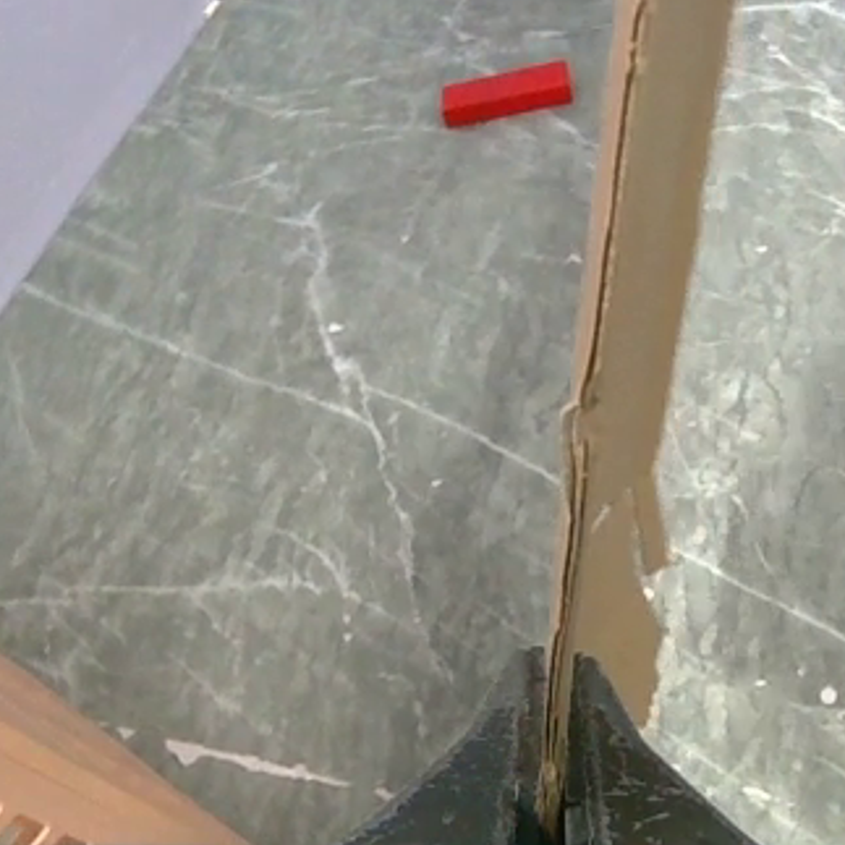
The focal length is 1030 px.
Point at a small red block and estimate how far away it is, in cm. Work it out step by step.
Location: (532, 87)
Edge pixels: (443, 107), (571, 80)
Apparent size = sqrt((571 - 443)**2 + (107 - 80)**2) = 131 px
Real size ~ 8.6 cm
Depth = focal length * real size / apparent size = 1030 * 8.6 / 131 = 67.6 cm
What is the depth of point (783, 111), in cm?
62.6
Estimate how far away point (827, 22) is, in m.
0.662
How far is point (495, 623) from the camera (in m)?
0.484
